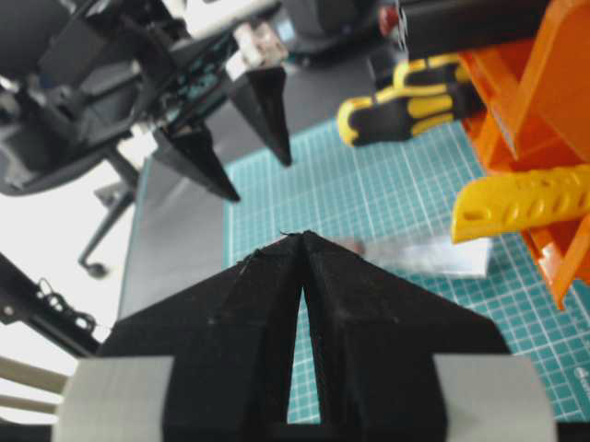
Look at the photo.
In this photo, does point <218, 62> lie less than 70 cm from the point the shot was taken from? yes
